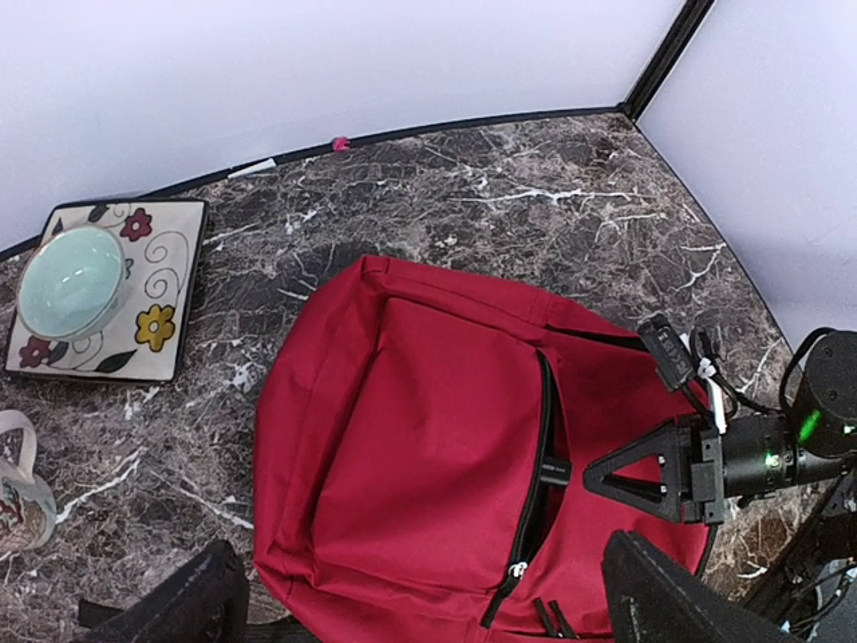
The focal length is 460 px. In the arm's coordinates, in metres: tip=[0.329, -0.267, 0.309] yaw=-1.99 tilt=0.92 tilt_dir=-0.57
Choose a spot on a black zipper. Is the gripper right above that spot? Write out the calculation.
Black zipper: pixel (518, 565)
Going straight down, the gripper lands at: (361, 551)
Error right in the picture ≈ 0.112 m
Error up in the picture ≈ -0.013 m
Picture right, in the arm's axes = (cos(yaw), sin(yaw)) = (cos(-1.99), sin(-1.99)) = (-0.407, -0.913)
Picture up, in the arm's axes = (-sin(yaw), cos(yaw)) = (0.913, -0.407)
Move = error right · picture right + error up · picture up = 0.112 · (-0.407, -0.913) + (-0.013) · (0.913, -0.407) = (-0.057, -0.097) m
Goal = tip + move = (0.329, -0.267) + (-0.057, -0.097) = (0.272, -0.364) m
Distance to move = √((-0.057)² + (-0.097)²) = 0.113 m
Lined up (within 0.02 m)? 0.113 ≥ 0.02, so no
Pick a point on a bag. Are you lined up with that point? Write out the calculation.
Bag: pixel (430, 391)
Going straight down, the gripper lands at: (361, 551)
Error right in the picture ≈ 0.050 m
Error up in the picture ≈ 0.125 m
Picture right, in the arm's axes = (cos(yaw), sin(yaw)) = (cos(-1.99), sin(-1.99)) = (-0.407, -0.913)
Picture up, in the arm's axes = (-sin(yaw), cos(yaw)) = (0.913, -0.407)
Move = error right · picture right + error up · picture up = 0.050 · (-0.407, -0.913) + 0.125 · (0.913, -0.407) = (0.094, -0.097) m
Goal = tip + move = (0.329, -0.267) + (0.094, -0.097) = (0.423, -0.364) m
Distance to move = √(0.094² + (-0.097)²) = 0.135 m
Lined up (within 0.02 m)? 0.135 ≥ 0.02, so no
